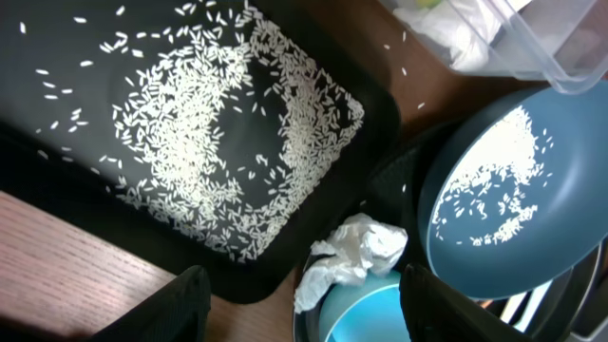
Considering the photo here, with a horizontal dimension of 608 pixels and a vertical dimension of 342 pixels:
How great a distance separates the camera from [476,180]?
278 mm

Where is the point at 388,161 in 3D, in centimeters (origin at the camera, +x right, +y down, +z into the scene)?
(6.7, -0.9, 25.4)

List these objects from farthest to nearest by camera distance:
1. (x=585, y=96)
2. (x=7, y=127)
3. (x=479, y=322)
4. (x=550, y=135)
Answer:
(x=550, y=135) → (x=585, y=96) → (x=7, y=127) → (x=479, y=322)

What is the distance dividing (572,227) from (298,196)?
270 millimetres

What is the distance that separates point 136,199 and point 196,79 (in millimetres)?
96

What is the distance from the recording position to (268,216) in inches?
9.88

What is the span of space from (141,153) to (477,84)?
281 millimetres

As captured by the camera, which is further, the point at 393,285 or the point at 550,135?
the point at 550,135

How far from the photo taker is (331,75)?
0.232 m

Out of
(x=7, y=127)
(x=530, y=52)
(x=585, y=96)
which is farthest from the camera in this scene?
(x=585, y=96)

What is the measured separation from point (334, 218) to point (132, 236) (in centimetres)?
14.5

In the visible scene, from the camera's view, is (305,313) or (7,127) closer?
(7,127)

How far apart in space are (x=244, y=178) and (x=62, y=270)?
0.150 metres

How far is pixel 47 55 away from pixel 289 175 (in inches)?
6.79

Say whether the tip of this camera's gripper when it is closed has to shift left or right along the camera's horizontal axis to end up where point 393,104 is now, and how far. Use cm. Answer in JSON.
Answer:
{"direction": "right", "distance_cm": 6.1}

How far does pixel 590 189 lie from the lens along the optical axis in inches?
11.35

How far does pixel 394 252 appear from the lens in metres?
0.256

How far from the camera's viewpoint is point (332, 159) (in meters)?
0.251

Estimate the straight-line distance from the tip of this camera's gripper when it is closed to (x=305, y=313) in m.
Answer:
0.193

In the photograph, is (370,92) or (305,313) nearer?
(370,92)

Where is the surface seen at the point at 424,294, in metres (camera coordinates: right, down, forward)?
(0.030, 0.031, 0.078)

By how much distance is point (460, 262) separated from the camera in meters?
0.304

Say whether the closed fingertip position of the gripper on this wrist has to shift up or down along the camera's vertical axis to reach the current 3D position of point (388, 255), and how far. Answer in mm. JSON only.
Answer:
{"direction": "down", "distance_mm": 35}

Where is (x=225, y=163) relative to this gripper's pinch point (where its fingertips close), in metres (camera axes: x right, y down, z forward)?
(-0.059, -0.040, 0.136)

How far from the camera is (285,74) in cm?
22.4

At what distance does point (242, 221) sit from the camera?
247 millimetres

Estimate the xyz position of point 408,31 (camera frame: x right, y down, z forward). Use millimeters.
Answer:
(80, -112, 243)
